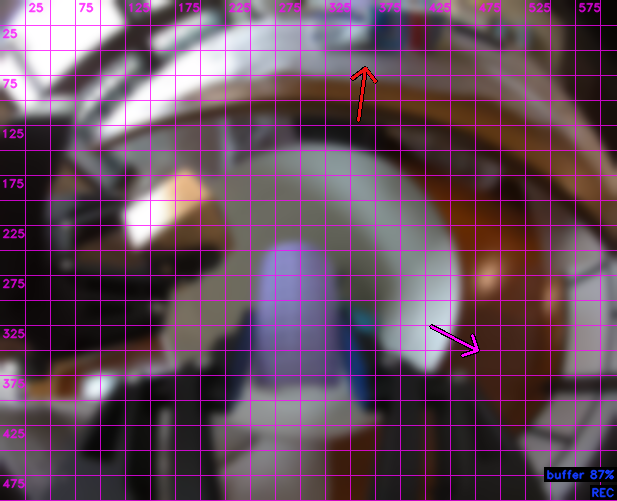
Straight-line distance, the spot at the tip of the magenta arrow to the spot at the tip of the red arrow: 0.88 m.
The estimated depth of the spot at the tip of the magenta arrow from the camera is 0.61 m.
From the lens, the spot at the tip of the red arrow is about 0.12 m away.
